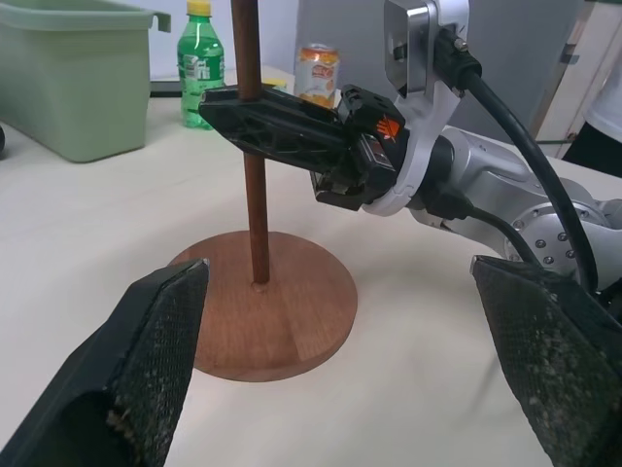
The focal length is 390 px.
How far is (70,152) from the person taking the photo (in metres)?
0.407

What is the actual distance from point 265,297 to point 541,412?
0.658ft

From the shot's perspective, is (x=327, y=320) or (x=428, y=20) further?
(x=327, y=320)

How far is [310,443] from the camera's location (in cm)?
19.2

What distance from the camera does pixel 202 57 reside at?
49.9 cm

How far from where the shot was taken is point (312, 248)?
310 millimetres

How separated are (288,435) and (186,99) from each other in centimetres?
47.6

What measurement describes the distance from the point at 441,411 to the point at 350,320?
74 millimetres

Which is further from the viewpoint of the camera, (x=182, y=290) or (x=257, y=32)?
(x=257, y=32)

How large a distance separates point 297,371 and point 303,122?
5.45 inches

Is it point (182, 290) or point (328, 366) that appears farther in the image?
point (328, 366)

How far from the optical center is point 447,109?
17.7 centimetres

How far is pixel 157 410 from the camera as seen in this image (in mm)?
69

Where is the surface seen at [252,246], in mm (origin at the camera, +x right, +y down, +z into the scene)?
(-37, 7, 246)

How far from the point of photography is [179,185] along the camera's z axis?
0.401 m

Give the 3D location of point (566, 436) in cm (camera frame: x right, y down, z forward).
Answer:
(4.5, 3.5, 6.7)

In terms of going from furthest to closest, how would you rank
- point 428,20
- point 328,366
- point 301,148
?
point 328,366 > point 301,148 > point 428,20

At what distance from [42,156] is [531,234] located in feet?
1.552

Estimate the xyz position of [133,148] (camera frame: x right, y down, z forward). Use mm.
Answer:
(-211, -105, 456)

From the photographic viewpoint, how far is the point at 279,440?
191mm

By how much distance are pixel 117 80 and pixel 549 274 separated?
0.446 m

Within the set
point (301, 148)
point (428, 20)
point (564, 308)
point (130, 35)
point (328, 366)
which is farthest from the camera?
point (130, 35)

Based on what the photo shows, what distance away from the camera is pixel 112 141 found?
0.430 m
